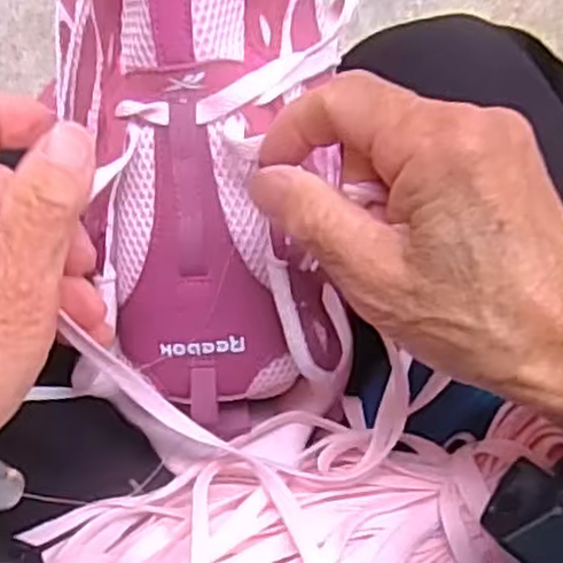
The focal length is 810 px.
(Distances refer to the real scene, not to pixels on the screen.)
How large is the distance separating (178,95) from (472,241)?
0.12m

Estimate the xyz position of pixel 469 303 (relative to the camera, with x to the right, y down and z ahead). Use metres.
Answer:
(0.053, 0.007, 0.237)

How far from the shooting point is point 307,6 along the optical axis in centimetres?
33.4

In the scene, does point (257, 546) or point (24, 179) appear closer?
point (24, 179)

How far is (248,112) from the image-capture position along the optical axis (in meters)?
0.31

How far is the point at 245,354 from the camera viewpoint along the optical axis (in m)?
0.32

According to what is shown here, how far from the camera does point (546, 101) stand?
375 millimetres

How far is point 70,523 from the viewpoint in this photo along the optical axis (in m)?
0.32

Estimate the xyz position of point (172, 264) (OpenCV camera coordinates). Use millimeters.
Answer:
(-42, -6, 310)

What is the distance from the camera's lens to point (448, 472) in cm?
32.5

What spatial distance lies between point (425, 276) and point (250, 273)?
91 millimetres

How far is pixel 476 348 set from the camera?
0.24m

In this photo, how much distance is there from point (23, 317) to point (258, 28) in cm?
15.0

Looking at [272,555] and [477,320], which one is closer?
[477,320]

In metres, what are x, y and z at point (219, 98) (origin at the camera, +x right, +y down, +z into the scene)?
(-0.023, -0.066, 0.303)

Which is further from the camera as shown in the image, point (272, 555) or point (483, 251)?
point (272, 555)

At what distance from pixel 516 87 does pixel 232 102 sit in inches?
5.51

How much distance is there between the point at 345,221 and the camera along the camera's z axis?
255mm

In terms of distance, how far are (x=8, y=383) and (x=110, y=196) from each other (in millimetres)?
103

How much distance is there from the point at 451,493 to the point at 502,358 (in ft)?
0.33

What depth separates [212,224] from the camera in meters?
0.31
